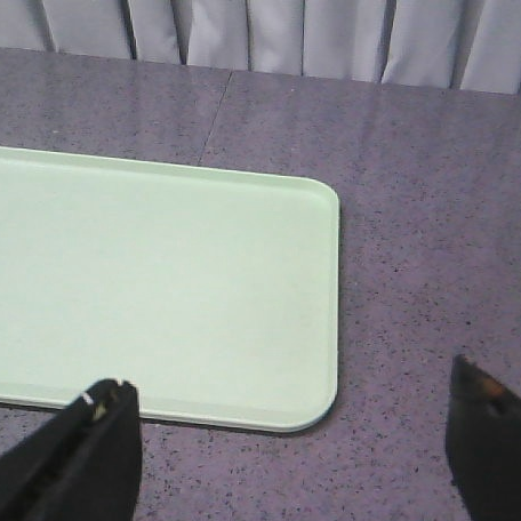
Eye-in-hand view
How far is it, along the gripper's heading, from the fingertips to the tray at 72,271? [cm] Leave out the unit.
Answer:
29.6
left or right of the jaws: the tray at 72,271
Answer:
left
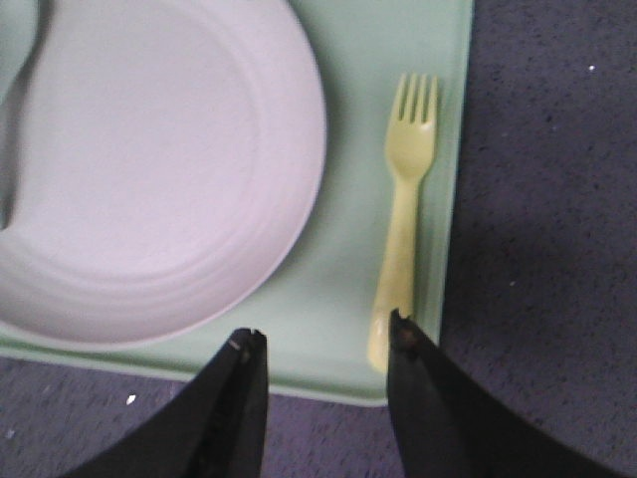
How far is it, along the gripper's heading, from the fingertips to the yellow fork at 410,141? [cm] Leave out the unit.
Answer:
16.1
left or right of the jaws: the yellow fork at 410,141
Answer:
right
